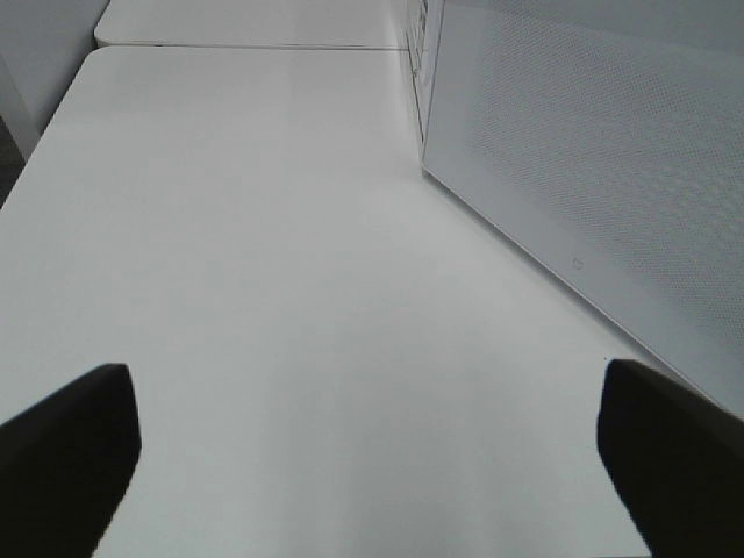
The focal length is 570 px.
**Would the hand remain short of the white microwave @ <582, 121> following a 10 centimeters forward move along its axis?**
yes

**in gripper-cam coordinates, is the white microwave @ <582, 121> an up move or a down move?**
up

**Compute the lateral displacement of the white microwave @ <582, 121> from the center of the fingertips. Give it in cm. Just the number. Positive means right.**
13.7

